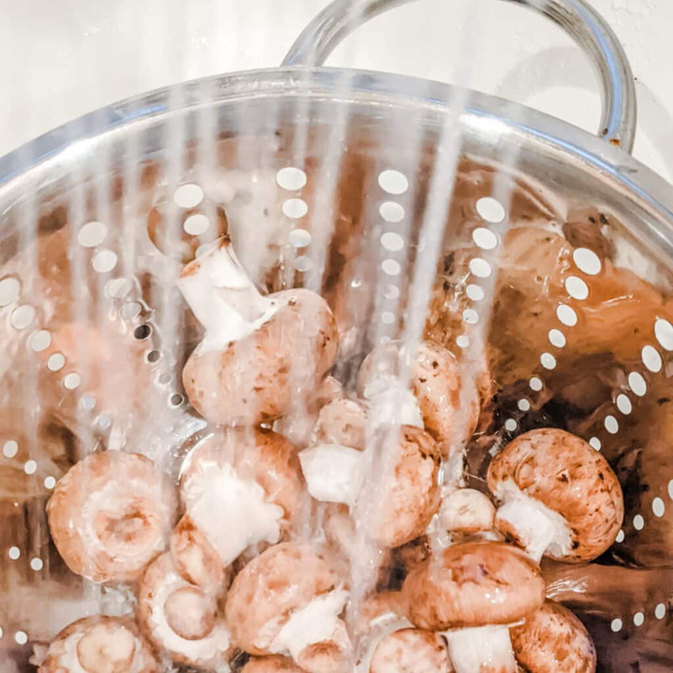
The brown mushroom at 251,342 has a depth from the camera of 28.1cm.
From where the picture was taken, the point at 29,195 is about 25.4cm away.
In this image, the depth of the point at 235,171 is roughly 27.1cm.
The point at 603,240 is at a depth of 26.0cm.
